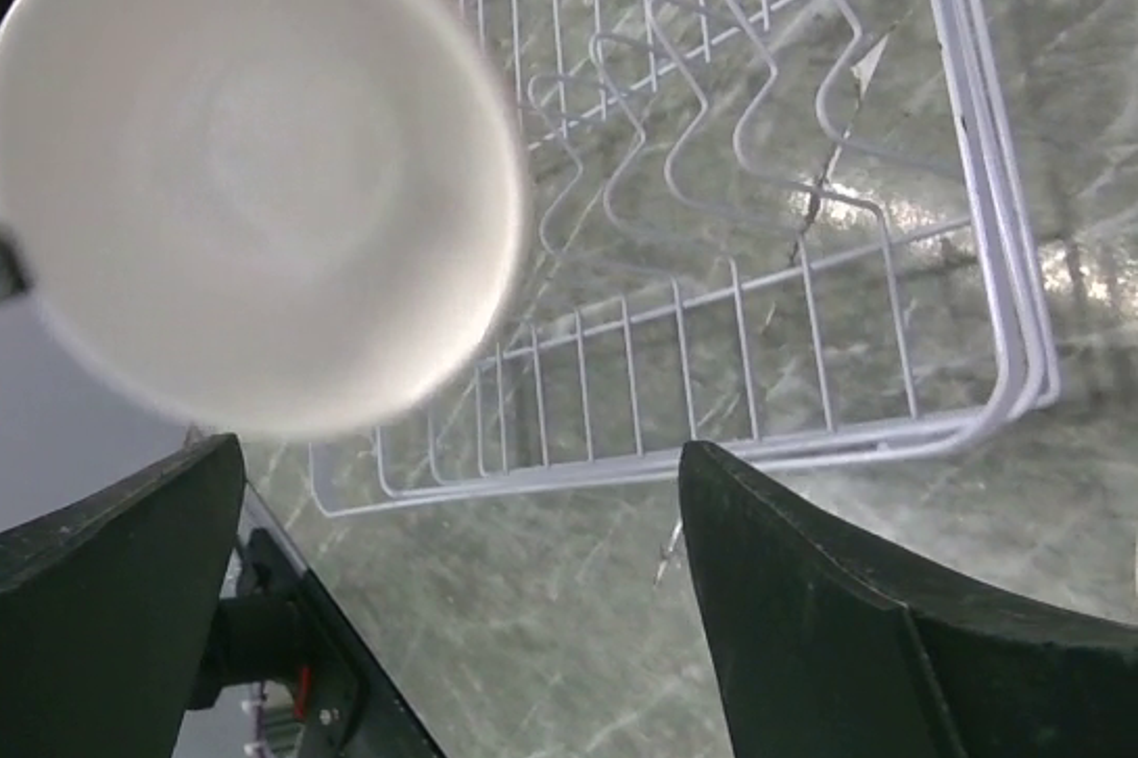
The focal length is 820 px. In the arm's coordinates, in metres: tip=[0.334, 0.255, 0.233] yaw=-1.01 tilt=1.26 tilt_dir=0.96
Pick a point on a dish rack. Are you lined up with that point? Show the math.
Dish rack: pixel (784, 270)
Where the gripper would land if it went straight down: (961, 485)
Error right in the image ~ -0.059 m
Error up in the image ~ 0.090 m
Image right, in the arm's axes = (cos(yaw), sin(yaw)) = (cos(-1.01), sin(-1.01)) = (0.532, -0.847)
Image up, in the arm's axes = (-sin(yaw), cos(yaw)) = (0.847, 0.532)
Move = error right * image right + error up * image up = -0.059 * (0.532, -0.847) + 0.090 * (0.847, 0.532) = (0.045, 0.098) m
Goal = tip + move = (0.334, 0.255) + (0.045, 0.098) = (0.379, 0.353) m
Length of the move = sqrt(0.045**2 + 0.098**2) = 0.108 m
Lined up (within 0.02 m)? 0.108 >= 0.02, so no
